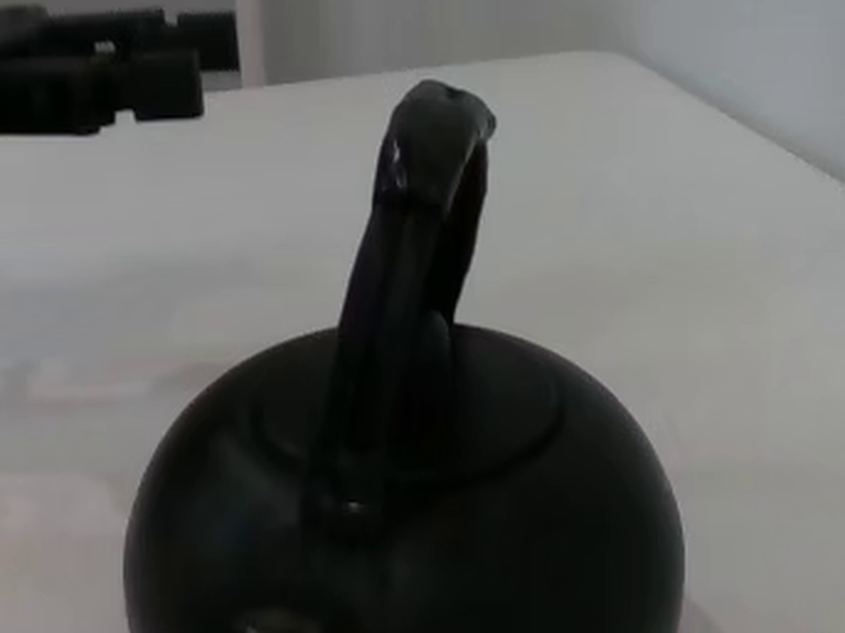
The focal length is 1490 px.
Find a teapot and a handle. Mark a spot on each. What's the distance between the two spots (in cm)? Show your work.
Teapot: at (407, 540), depth ≈ 30.0 cm
Handle: at (429, 190), depth ≈ 29.6 cm
Difference across the image ≈ 7.1 cm
Depth difference = 30.0 - 29.6 = 0.4 cm
Total distance = √(difference across the image² + depth difference²) = √(7.1² + 0.4²) = 7.1 cm
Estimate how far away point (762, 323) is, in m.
0.540
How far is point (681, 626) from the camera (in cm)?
39.2
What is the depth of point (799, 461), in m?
0.460
